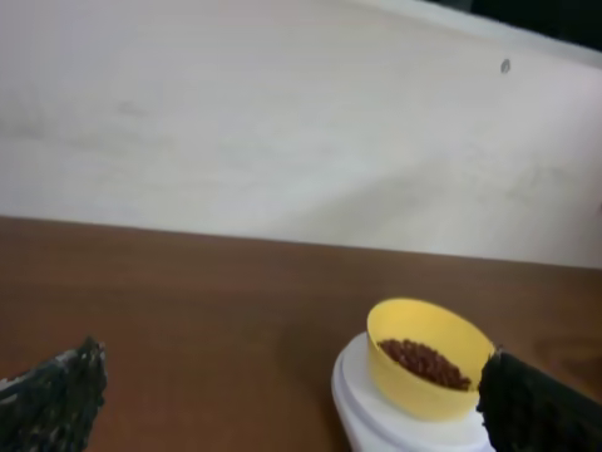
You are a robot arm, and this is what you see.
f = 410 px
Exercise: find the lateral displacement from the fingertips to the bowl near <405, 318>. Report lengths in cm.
right by 10.7
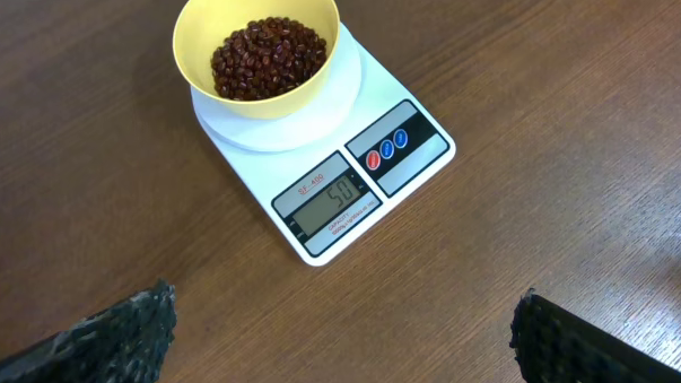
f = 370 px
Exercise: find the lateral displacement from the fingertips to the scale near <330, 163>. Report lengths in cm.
left by 1.5
